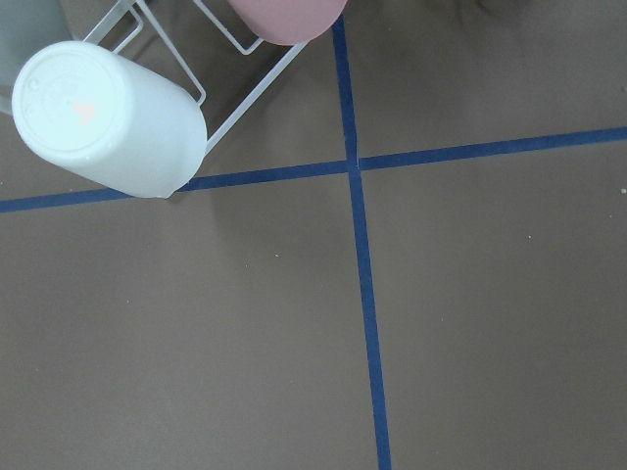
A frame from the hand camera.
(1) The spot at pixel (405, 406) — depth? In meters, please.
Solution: The spot at pixel (405, 406) sits about 0.351 meters away.
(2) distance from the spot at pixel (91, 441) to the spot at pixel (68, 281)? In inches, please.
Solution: It comes to 5.2 inches.
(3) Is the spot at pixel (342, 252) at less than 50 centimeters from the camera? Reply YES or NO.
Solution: YES
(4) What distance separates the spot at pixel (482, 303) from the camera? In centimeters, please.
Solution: Roughly 34.6 centimeters from the viewpoint.
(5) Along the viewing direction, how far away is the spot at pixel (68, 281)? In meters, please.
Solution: Around 0.372 meters.
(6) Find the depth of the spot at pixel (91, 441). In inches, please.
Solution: 14.6 inches.
